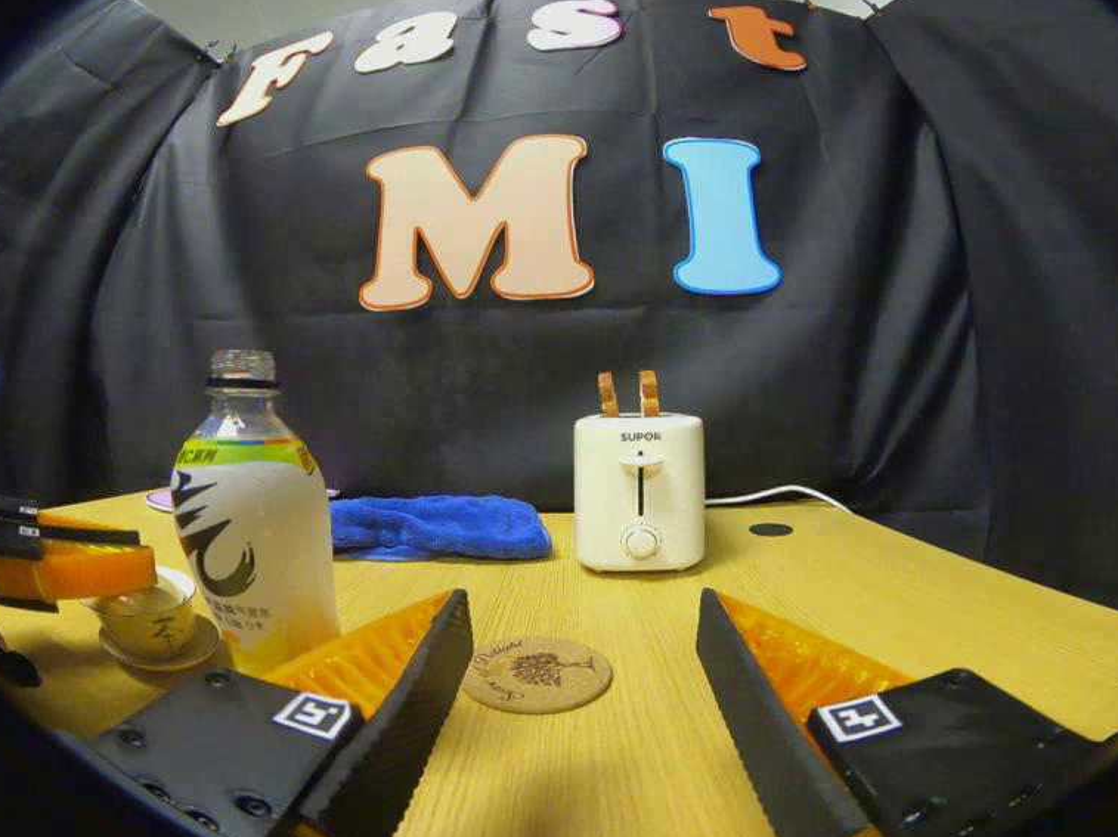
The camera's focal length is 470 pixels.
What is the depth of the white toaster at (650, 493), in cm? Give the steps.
Actual span ≈ 14.5 cm
Endpoints: (575, 493), (703, 493)
Span in the image = 703 - 575 = 128 px
Depth = focal length · actual span / span in the image = 470 · 14.5 / 128 = 53.2 cm
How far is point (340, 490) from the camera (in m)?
0.836
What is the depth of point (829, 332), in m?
0.869
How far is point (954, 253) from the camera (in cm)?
81.9
